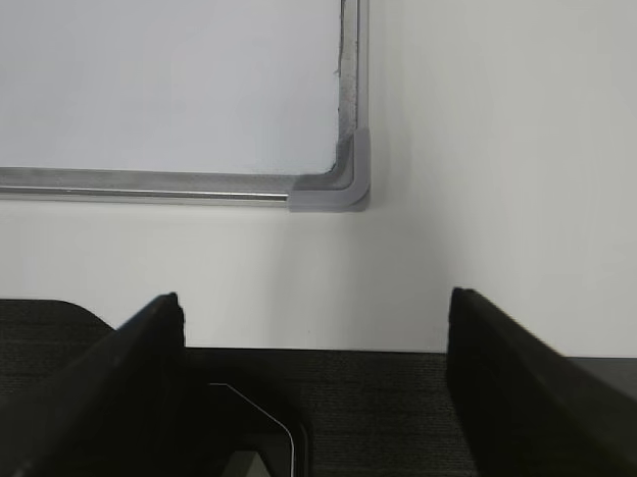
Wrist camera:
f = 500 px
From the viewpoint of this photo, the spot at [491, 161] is 311 mm away.
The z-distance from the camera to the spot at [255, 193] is 302 mm.
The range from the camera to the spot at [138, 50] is 325 mm.
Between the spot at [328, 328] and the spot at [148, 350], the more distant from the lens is the spot at [328, 328].
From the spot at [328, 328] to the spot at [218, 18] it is 213 mm.
